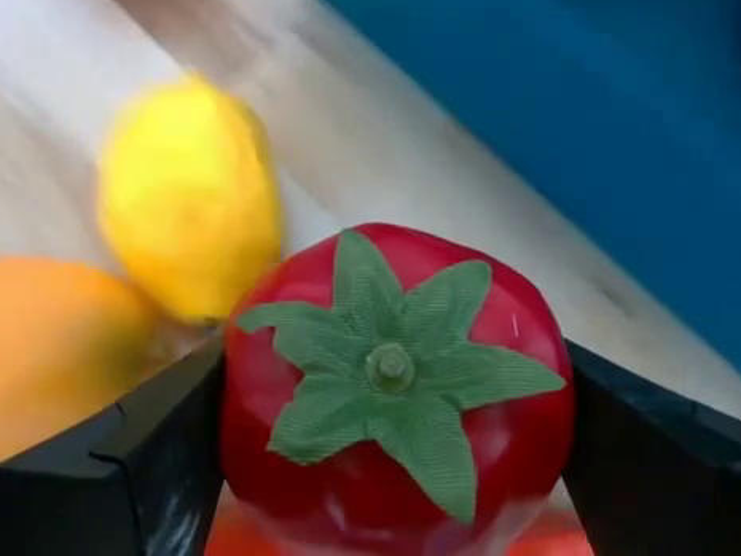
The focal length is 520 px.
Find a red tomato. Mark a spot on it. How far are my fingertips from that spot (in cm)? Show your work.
Where the fingertips would meet: at (390, 363), depth ≈ 10.9 cm
Red tomato: at (340, 499), depth ≈ 7.6 cm
Forward = object depth - fingertip depth = 7.6 - 10.9 = -3.3 cm
Right of the fingertips ≈ -1.1 cm
Down from the fingertips ≈ 1.5 cm
Total distance = √(forward² + right² + down²) = √((-3.3)² + (-1.1)² + 1.5²) = 3.8 cm
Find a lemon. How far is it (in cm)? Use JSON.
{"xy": [188, 190], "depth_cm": 12.8}
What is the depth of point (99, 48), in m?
0.190
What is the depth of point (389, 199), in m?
0.173
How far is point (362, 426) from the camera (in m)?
0.076
